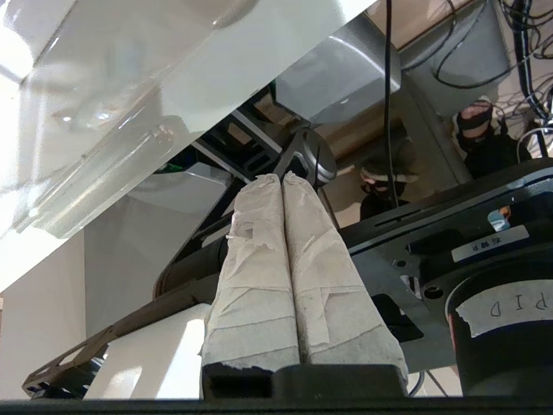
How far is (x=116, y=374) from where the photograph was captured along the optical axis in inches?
15.00

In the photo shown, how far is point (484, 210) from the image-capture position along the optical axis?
0.224 m

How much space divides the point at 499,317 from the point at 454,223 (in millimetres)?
56

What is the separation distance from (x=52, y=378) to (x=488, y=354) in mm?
580

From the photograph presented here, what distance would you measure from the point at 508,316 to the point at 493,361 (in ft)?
0.079

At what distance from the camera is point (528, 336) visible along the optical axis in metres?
0.190

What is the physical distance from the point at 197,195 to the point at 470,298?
2.217ft

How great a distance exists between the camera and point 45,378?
533 mm

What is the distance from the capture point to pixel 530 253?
217mm

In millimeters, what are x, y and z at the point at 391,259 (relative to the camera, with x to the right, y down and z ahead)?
(75, 35, 256)

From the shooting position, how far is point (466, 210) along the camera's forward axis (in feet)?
0.741

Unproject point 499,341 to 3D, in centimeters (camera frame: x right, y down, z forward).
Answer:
(11.1, 6.7, 19.7)

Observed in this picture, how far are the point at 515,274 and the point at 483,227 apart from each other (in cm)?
3.0

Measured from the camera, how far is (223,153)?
2.361ft

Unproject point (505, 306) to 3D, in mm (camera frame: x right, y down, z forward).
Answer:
(119, 52, 206)

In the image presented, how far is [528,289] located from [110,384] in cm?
36.5

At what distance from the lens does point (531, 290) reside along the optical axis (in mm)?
205

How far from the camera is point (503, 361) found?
0.191 metres
